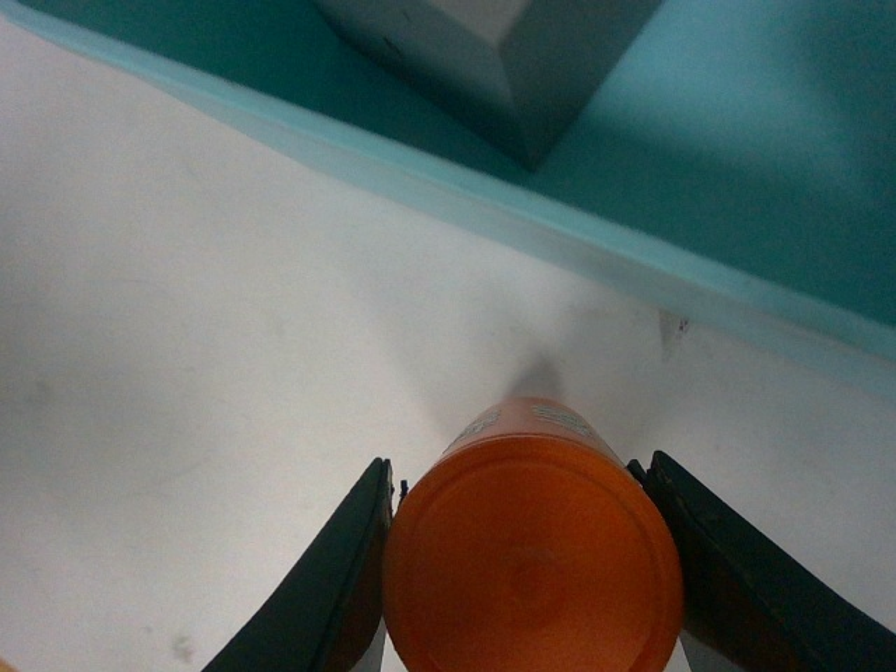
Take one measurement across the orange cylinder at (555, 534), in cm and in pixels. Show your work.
Actual size ≈ 4.0 cm
Opposite edges: (389, 534), (669, 534)
Apparent size = 669 − 389 = 280 px
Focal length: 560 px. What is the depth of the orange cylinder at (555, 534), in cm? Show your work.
Distance from the camera = focal length × actual size ÷ apparent size = 560 × 4.0 ÷ 280 = 8.0 cm
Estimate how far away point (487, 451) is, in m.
0.079
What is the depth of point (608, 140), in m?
0.180
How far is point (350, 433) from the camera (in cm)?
19.7
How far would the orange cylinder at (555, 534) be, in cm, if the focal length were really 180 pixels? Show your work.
Distance from the camera = focal length × actual size ÷ apparent size = 180 × 4.0 ÷ 280 = 2.6 cm
